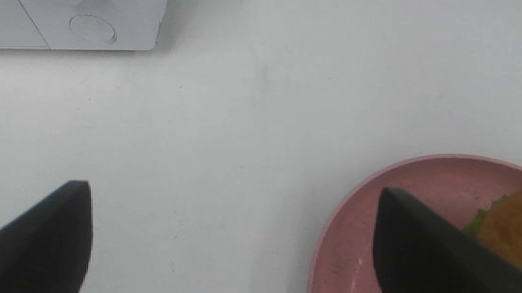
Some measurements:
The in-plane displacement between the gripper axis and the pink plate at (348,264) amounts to 3.0 inches right and 5.9 inches down.
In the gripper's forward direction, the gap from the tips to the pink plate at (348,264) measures 6.2 inches.
